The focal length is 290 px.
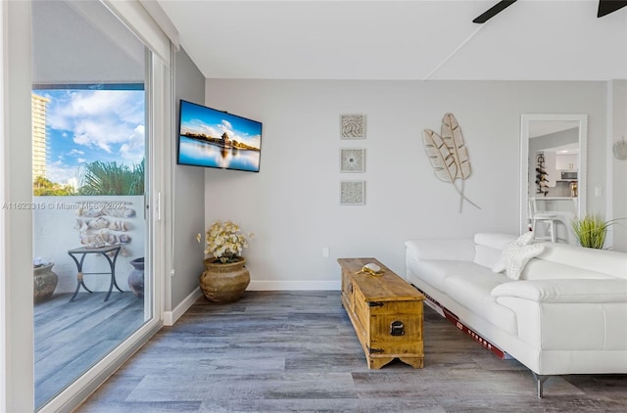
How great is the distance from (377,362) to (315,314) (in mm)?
961

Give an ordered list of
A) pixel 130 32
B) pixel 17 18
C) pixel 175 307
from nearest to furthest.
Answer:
pixel 17 18
pixel 130 32
pixel 175 307

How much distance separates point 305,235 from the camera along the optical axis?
11.7 feet

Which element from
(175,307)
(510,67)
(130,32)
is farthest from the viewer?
(510,67)

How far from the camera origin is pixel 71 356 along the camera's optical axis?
1606 millimetres

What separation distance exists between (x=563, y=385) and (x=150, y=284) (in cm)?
297

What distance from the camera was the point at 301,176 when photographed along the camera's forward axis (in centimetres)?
354

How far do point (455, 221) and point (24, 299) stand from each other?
380 centimetres

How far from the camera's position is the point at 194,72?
3.16 meters

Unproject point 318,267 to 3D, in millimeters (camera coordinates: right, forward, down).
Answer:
(66, 3568, 749)

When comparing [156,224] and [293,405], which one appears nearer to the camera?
[293,405]

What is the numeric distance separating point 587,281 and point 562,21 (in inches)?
85.5

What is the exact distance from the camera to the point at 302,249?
356 centimetres

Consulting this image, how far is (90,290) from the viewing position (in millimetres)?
1702

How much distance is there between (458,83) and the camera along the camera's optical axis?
3570 millimetres

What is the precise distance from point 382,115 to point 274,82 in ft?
4.48

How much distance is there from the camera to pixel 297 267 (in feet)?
11.7

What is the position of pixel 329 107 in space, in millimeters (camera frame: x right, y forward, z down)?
(196, 3535, -1205)

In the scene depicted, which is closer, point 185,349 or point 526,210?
point 185,349

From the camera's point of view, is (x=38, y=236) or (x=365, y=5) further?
(x=365, y=5)

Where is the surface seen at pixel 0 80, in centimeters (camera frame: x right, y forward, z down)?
(-123, 115, -49)

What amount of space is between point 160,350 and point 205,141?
1876 millimetres

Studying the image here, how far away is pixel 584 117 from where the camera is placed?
3.58 m
